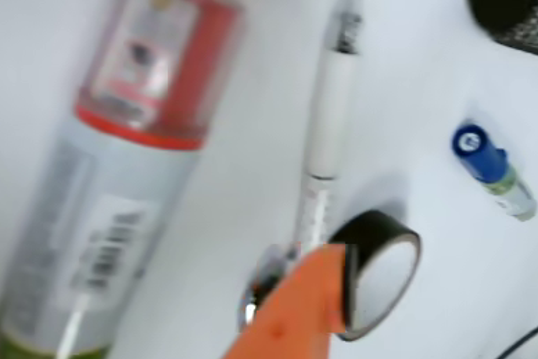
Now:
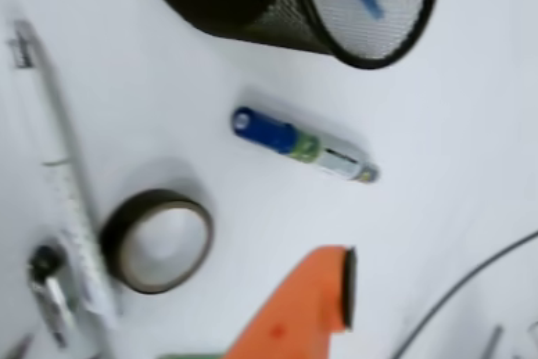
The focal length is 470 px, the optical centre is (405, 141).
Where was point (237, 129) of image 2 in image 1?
[460, 149]
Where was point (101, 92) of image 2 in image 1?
[379, 89]
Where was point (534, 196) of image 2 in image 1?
out of view
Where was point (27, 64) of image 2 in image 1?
[349, 47]
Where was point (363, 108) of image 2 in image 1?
[533, 137]
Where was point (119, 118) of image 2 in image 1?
[380, 123]
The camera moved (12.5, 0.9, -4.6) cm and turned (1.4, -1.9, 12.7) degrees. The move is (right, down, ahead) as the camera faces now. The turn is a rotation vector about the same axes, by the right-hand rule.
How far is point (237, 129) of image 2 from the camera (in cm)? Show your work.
Match in image 1: (460, 149)
Lens distortion: small
Without the rotation = (460, 149) rotated by (-1.4, 1.9, -12.7) degrees = (477, 146)
Shift in x = 477 − 237 = 240 px
Pixels from centre = 477 − 405 = 72 px
Depth = (focal length × move right − pixels from centre × move ahead) ÷ shift = (470 × 12.5 − 72 × (-4.6)) ÷ 240 = (5875 − (-331.2)) ÷ 240 = 6206.2 ÷ 240 = 25.9 cm
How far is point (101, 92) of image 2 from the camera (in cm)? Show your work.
Match in image 1: (379, 89)
Lens distortion: small
Without the rotation = (379, 89) rotated by (-1.4, 1.9, -12.7) degrees = (385, 106)
Shift in x = 385 − 101 = 284 px
Pixels from centre = 385 − 405 = -20 px
Depth = (focal length × move right − pixels from centre × move ahead) ÷ shift = (470 × 12.5 − (-20) × (-4.6)) ÷ 284 = (5875 − 92) ÷ 284 = 5783 ÷ 284 = 20.4 cm
